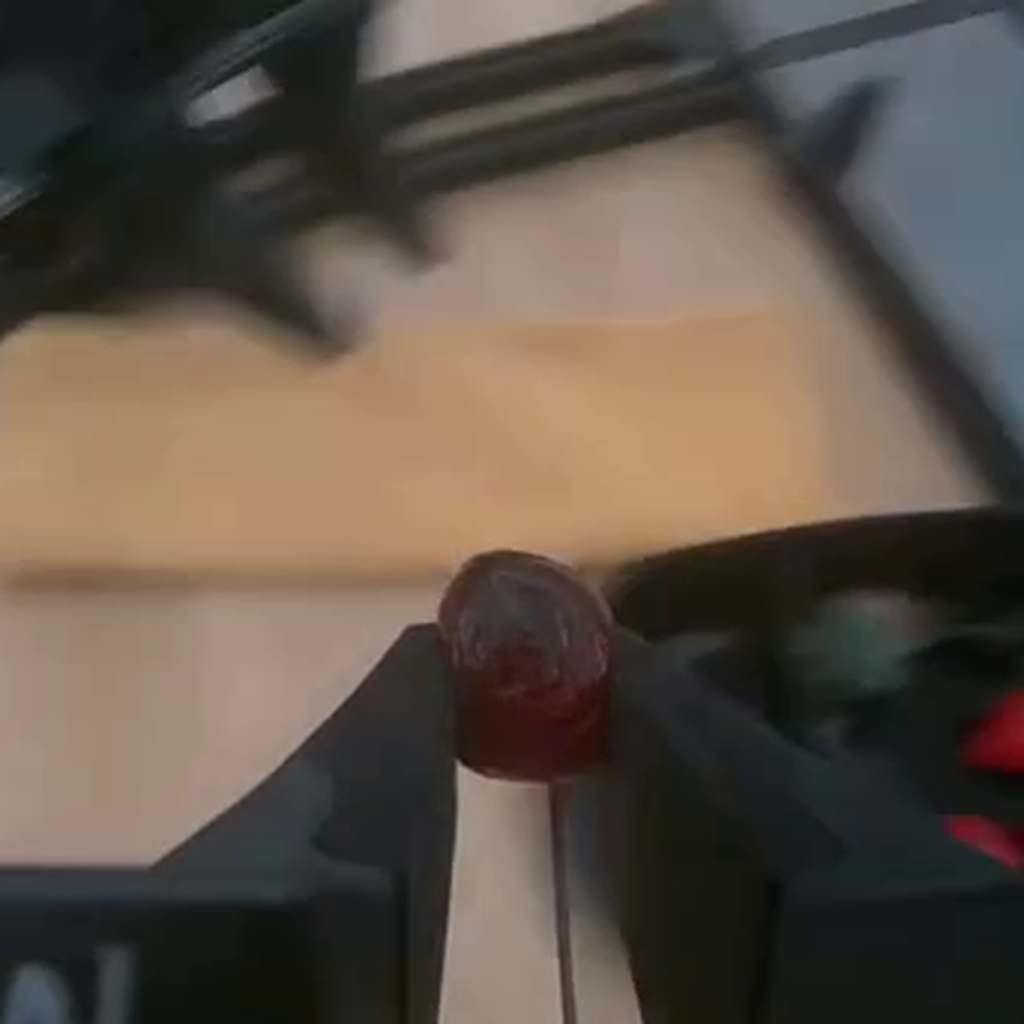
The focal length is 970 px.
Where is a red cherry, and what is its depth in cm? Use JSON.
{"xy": [525, 624], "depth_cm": 10.0}
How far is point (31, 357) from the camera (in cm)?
41.5
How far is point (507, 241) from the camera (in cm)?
45.8
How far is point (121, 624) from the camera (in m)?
0.387
